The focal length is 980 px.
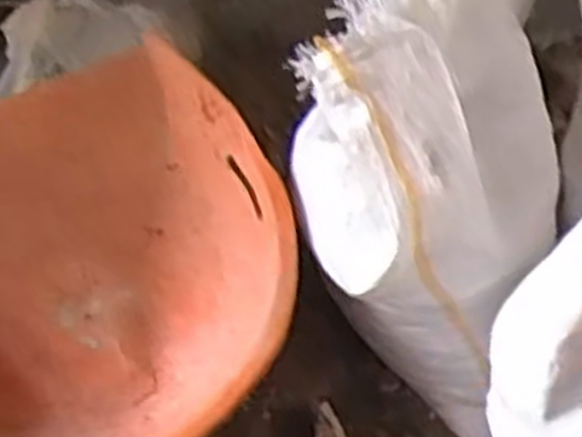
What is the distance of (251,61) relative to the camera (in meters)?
1.33

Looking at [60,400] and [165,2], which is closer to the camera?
[60,400]

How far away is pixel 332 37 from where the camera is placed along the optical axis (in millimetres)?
775

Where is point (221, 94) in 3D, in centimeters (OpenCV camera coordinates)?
(-6.9, -12.3, 97.2)

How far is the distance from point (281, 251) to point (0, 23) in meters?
0.46

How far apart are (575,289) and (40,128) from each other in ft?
1.88

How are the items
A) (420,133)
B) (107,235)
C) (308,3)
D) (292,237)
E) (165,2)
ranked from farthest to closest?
(308,3), (165,2), (107,235), (292,237), (420,133)

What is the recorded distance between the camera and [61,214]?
1.00 metres

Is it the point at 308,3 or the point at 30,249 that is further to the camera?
the point at 308,3

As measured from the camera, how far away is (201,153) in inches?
39.86

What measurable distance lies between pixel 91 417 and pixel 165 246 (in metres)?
0.19

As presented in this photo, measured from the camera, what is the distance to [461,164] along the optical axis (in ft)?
2.79

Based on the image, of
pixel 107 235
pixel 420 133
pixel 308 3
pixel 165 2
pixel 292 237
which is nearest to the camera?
pixel 420 133

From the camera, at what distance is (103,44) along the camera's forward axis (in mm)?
1072

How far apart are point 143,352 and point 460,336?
12.49 inches

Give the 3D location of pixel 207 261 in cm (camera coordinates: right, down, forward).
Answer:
(-8.6, 4.4, 100.2)

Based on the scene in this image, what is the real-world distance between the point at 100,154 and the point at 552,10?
2.471 ft

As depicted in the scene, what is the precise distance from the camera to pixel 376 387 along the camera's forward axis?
106.6 centimetres

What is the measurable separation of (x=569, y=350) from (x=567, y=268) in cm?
5.7

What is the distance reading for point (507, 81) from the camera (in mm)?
912

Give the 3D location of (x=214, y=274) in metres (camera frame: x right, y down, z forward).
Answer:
(-0.078, 0.057, 0.991)

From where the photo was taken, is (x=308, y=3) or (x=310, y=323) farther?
(x=308, y=3)

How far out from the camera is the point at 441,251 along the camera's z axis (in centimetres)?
84.2
